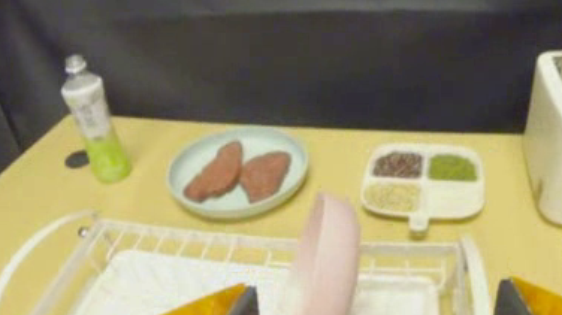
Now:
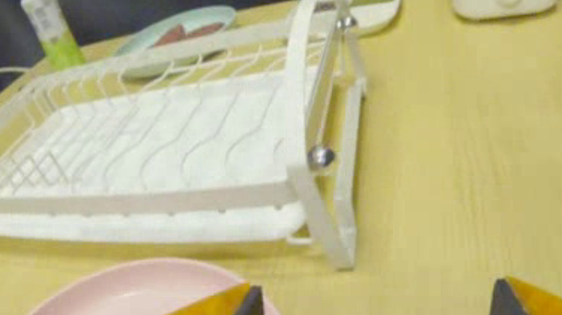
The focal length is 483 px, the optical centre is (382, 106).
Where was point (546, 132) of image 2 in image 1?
out of view
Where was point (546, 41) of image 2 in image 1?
out of view
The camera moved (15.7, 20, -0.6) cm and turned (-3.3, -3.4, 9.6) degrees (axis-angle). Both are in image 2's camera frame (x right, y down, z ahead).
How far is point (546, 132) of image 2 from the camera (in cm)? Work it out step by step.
Same point in image 1: out of view, so can't triangulate
Estimated depth ≈ 33.0 cm
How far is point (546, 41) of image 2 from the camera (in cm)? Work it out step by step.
Same point in image 1: out of view, so can't triangulate
Estimated depth ≈ 46.3 cm
